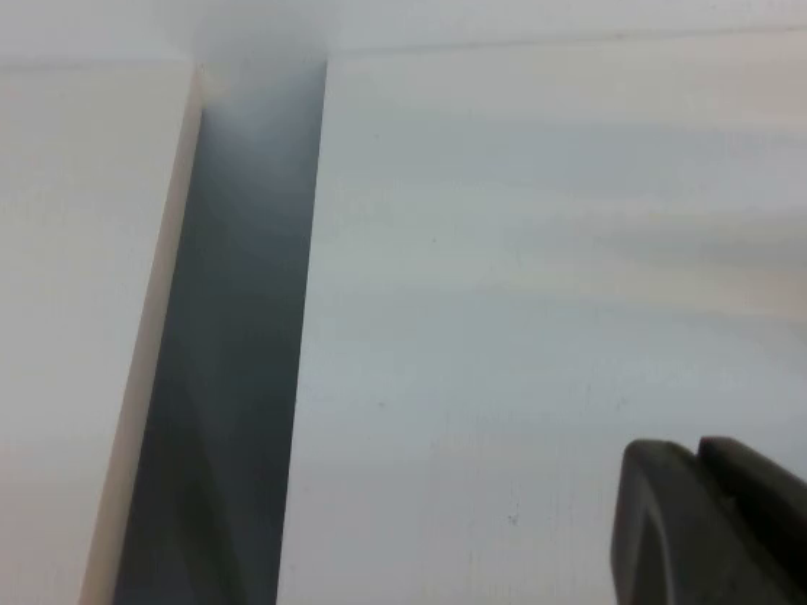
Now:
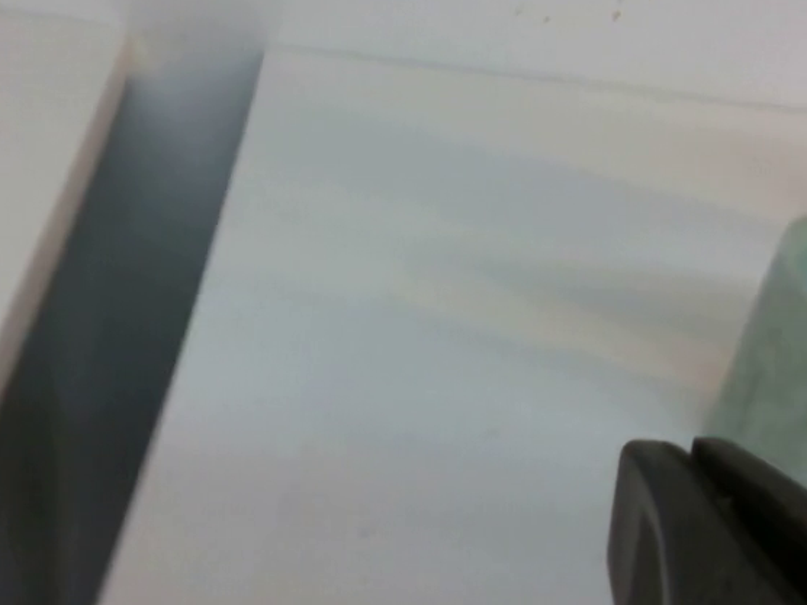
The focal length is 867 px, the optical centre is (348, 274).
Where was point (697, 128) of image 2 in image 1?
[779, 63]
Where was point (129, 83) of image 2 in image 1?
[204, 112]
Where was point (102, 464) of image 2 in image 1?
[234, 475]
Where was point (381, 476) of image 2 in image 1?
[494, 461]
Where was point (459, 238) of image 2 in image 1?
[543, 215]
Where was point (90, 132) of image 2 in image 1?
[175, 166]
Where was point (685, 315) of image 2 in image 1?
[790, 260]
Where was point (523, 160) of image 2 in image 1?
[599, 125]
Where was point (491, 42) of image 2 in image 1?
[550, 11]
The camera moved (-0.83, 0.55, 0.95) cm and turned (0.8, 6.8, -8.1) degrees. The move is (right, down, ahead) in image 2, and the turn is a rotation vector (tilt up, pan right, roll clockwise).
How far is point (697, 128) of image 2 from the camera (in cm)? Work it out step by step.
In image 1: (779, 63)
Lens distortion: small
Corrected for the turn = (779, 63) rotated by (-0.8, -6.8, 8.1) degrees = (679, 138)
Disparity in x = 679 - 697 = -18 px
Pixels from centre = 679 - 348 = 331 px
Depth = (focal length * move right - pixels from centre * move ahead) / disparity = (867 * (-0.83) - 331 * 0.95) / (-18) = (-719.61 - 314.45) / (-18) = -1034.06 / (-18) = 57.4 cm
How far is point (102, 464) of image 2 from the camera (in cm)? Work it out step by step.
In image 1: (234, 475)
Lens distortion: small
Corrected for the turn = (234, 475) rotated by (-0.8, -6.8, 8.1) degrees = (98, 467)
Disparity in x = 98 - 102 = -4 px, too small to triangulate
Estimated depth ~ 92.1 cm
